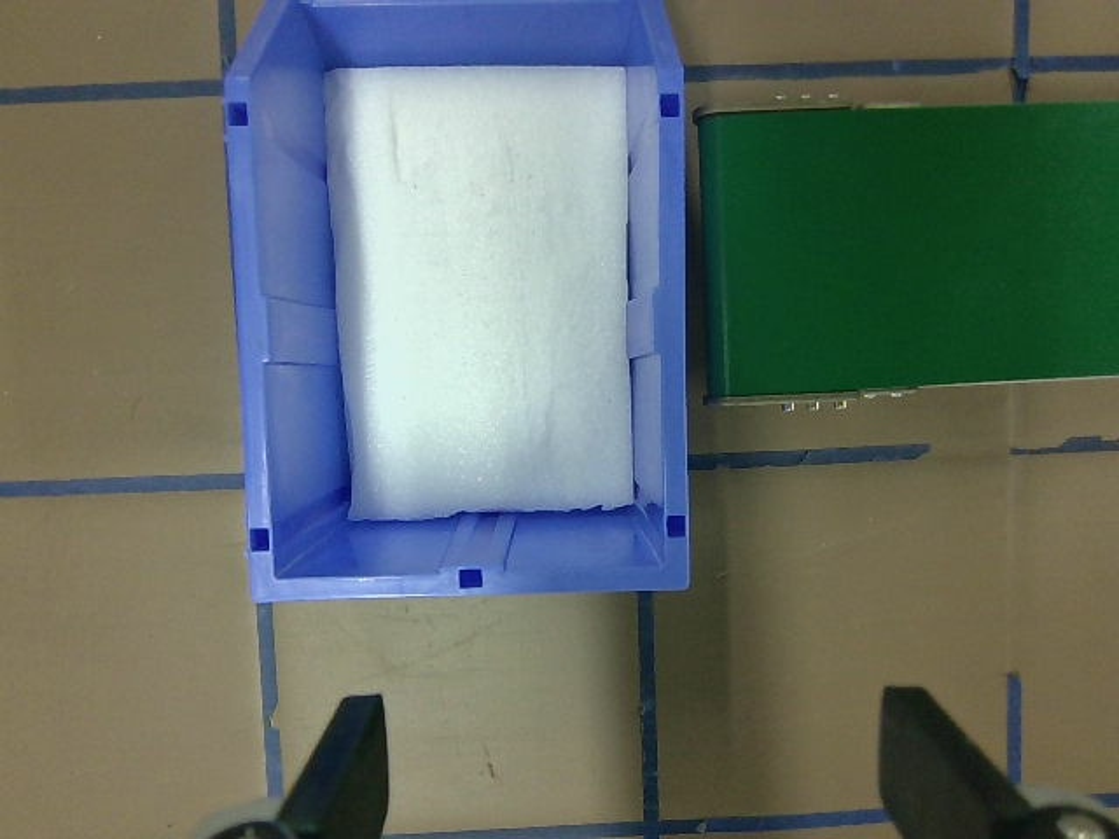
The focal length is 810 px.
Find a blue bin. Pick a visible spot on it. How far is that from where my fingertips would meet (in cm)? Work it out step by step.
Where the fingertips would meet: pixel (627, 713), depth ~ 16.0 cm
Blue bin: pixel (308, 554), depth ~ 40.7 cm
Forward = object depth - fingertip depth = 40.7 - 16.0 = 24.7 cm
Right of the fingertips ~ -14.1 cm
Down from the fingertips ~ 0.9 cm
Straight-line distance = sqrt(forward**2 + right**2 + down**2) = sqrt(24.7**2 + (-14.1)**2 + 0.9**2) = 28.5 cm
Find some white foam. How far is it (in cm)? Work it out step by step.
Pixel: (476, 175)
Edge pixels: (475, 67), (483, 509)
Span in the image = sqrt((483 - 475)**2 + (509 - 67)**2) = 442 px
Real span ~ 25.4 cm
Distance = focal length * real span / span in the image = 810 * 25.4 / 442 = 46.5 cm
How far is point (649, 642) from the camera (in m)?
0.521
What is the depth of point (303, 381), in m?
0.414
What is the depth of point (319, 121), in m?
0.454
